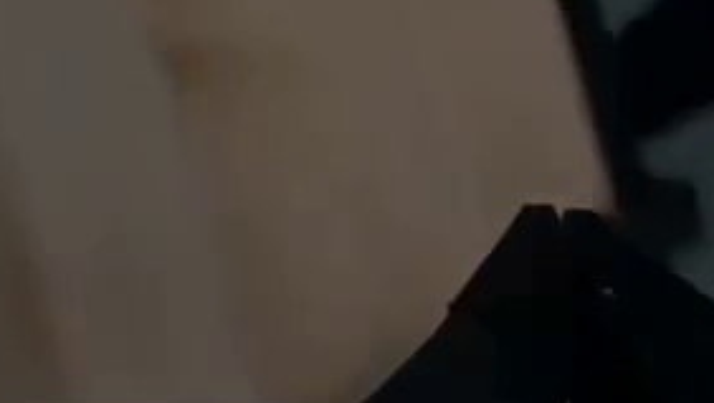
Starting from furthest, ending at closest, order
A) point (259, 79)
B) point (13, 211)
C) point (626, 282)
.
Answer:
1. point (259, 79)
2. point (13, 211)
3. point (626, 282)

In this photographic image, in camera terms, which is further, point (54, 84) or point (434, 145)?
point (434, 145)

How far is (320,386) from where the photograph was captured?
0.27m

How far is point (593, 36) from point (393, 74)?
8.8 cm

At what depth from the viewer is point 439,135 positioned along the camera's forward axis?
11.22 inches

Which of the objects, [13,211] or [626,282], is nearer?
[626,282]

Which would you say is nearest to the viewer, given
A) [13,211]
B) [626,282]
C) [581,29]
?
[626,282]

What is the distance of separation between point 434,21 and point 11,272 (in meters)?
0.15

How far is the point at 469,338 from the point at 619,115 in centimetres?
26.5

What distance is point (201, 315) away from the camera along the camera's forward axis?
25.7 centimetres

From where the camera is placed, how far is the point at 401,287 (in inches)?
11.01

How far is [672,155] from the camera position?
0.32 meters

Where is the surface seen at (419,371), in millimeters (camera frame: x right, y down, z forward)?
(5, 13, 66)

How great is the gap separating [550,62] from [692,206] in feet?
0.29

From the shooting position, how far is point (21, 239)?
0.789 feet

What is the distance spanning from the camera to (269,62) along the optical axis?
26.4cm

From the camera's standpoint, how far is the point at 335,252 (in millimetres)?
272

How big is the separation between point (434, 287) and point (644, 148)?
0.11m

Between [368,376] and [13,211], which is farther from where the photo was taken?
[368,376]

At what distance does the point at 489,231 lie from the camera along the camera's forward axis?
29.2 cm

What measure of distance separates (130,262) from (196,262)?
0.02m

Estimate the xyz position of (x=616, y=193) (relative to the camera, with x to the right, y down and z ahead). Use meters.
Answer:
(0.101, -0.002, 0.311)

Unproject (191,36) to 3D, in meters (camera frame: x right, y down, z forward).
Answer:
(-0.049, -0.050, 0.256)
